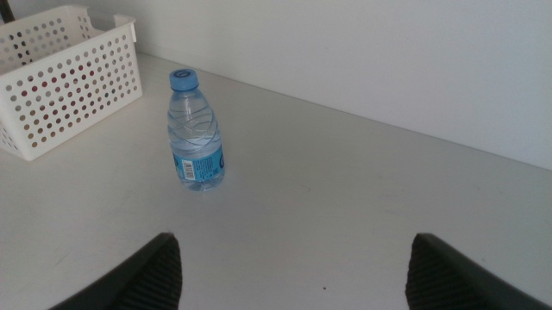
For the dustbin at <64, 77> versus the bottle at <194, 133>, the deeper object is the dustbin.
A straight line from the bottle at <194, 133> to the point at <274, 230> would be 16 cm long.
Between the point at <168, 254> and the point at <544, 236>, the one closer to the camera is the point at <168, 254>.
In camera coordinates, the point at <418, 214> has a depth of 50 cm.
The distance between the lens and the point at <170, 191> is 54 cm.
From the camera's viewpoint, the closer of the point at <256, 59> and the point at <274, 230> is the point at <274, 230>.
